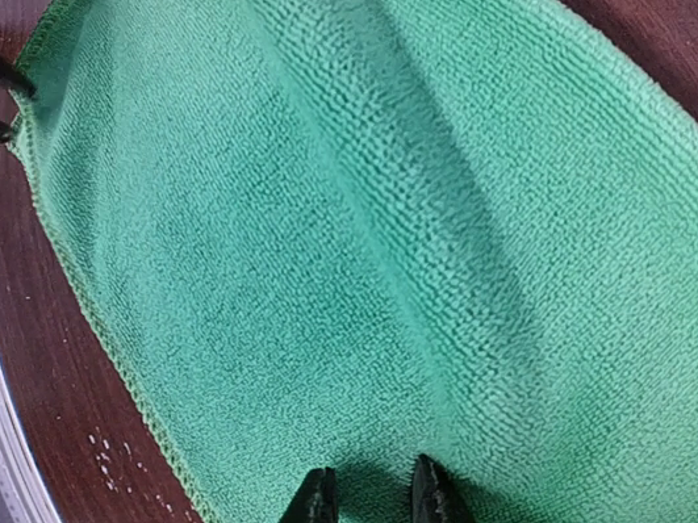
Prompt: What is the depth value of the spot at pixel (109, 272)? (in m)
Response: It's roughly 0.125 m from the lens.

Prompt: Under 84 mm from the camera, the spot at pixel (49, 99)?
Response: No

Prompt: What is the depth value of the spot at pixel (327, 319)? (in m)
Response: Its depth is about 0.093 m.

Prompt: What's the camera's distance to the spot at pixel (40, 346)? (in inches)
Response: Somewhere near 7.5 in.

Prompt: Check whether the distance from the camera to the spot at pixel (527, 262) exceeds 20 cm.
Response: No

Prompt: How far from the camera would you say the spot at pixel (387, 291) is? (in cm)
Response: The depth is 8.5 cm.

